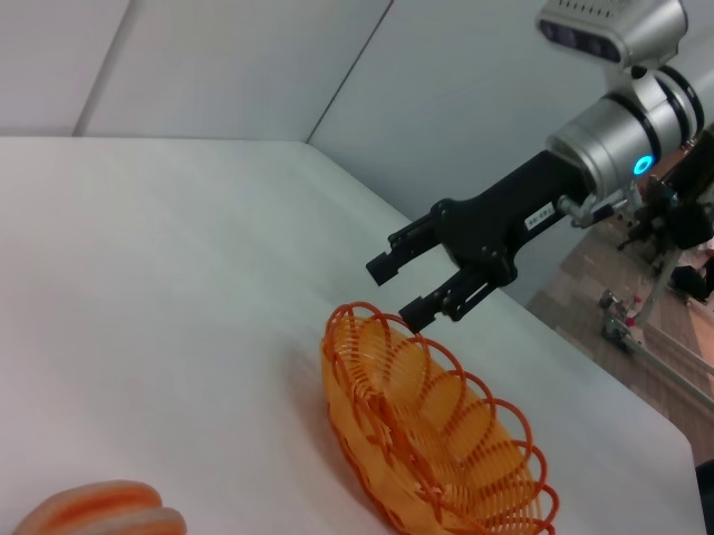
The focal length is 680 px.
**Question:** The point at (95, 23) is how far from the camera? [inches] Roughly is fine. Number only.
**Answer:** 18

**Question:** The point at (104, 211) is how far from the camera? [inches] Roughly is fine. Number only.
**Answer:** 18

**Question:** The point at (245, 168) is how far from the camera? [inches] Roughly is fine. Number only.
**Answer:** 27

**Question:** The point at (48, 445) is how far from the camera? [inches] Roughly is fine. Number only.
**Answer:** 11

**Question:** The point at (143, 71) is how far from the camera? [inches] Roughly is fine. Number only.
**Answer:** 21

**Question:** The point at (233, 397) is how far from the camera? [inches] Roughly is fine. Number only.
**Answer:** 15

